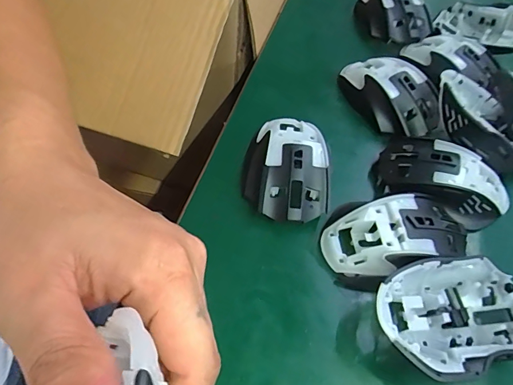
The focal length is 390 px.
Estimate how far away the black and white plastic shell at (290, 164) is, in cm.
34.4
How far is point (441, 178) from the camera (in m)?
0.325
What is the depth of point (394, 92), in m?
0.384
